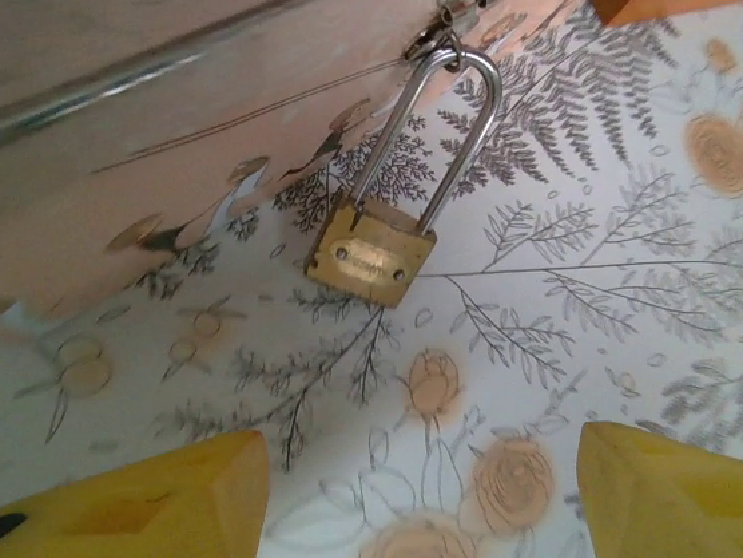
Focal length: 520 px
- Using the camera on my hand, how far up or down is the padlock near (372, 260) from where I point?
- up by 10 mm
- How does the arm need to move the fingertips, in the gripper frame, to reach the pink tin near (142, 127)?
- left by 42 mm; up by 56 mm; forward by 7 mm
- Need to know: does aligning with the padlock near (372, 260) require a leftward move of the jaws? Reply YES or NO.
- YES
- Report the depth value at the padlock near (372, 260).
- ~143 mm
